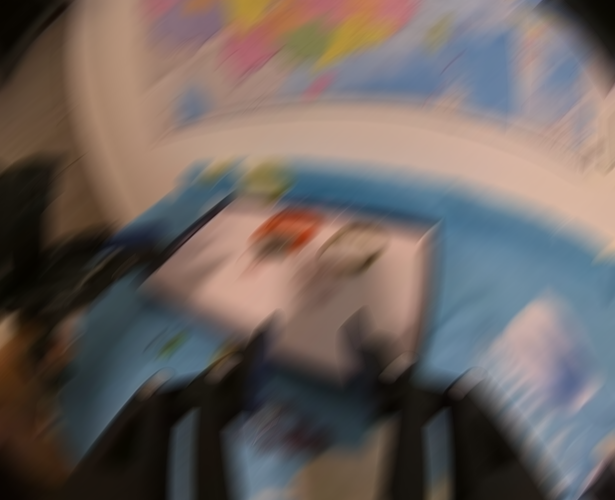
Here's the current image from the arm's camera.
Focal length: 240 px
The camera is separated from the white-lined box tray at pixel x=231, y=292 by 237 mm.
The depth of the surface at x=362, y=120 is 281 mm.
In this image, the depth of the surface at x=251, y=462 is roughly 117 mm.
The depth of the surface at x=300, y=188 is 380 mm.
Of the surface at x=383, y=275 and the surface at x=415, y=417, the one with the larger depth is the surface at x=383, y=275.
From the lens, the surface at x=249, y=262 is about 266 mm away.
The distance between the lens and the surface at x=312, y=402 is 150 mm.
